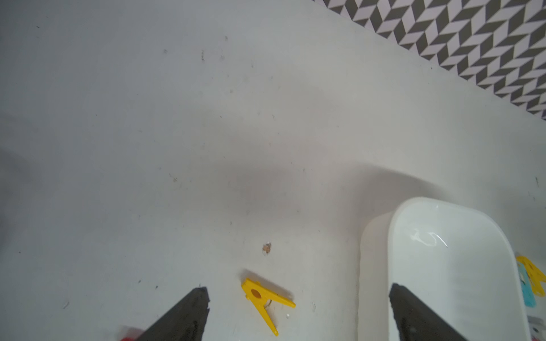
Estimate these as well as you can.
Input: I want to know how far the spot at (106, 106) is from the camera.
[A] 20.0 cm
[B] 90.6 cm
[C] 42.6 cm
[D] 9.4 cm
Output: A
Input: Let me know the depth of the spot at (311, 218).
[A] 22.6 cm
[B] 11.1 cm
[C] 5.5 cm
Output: A
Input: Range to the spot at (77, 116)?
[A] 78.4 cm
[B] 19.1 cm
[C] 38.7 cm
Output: B
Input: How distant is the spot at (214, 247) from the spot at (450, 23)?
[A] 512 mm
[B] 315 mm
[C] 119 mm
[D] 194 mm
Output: A
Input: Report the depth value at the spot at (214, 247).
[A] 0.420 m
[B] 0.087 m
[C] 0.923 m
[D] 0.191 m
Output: D
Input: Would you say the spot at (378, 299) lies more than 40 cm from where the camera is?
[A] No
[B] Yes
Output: A
